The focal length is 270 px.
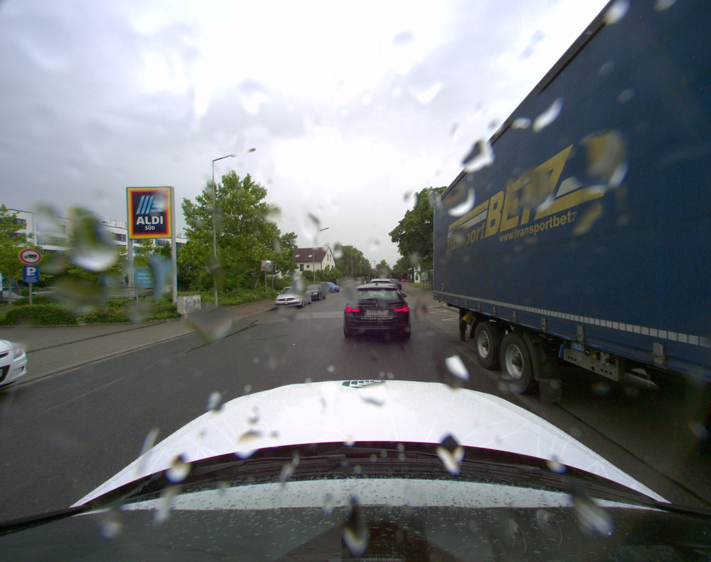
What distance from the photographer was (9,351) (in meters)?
4.16

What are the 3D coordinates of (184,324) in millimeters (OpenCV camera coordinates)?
(-7147, 1813, 10809)

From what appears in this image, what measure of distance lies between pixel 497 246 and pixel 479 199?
3.60 feet

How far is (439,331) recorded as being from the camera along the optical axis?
7.71m

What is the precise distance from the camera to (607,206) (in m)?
2.12

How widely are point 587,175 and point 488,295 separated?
2.17 metres

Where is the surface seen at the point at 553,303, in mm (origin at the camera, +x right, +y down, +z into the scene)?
(2002, 242, 2766)

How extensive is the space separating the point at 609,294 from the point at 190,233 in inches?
1053

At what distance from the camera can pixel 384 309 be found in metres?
6.37

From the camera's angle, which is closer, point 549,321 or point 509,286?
point 549,321

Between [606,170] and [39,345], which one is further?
[39,345]

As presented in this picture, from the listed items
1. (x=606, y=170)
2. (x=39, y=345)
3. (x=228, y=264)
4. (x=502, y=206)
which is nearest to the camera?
(x=606, y=170)

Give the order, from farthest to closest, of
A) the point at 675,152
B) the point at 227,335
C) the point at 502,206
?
the point at 227,335, the point at 502,206, the point at 675,152

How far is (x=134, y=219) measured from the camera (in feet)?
41.9

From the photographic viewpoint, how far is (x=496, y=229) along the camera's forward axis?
3.98 meters

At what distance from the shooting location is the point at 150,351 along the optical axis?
21.6 feet

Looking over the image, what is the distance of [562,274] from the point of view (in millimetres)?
2608

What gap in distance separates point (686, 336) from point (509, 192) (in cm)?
261

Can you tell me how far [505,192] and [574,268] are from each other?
5.61ft

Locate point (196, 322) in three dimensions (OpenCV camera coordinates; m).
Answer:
(-6.86, 1.80, 11.16)

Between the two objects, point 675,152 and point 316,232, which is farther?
point 316,232

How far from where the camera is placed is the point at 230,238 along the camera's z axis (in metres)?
23.0

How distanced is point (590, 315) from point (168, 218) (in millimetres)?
15783
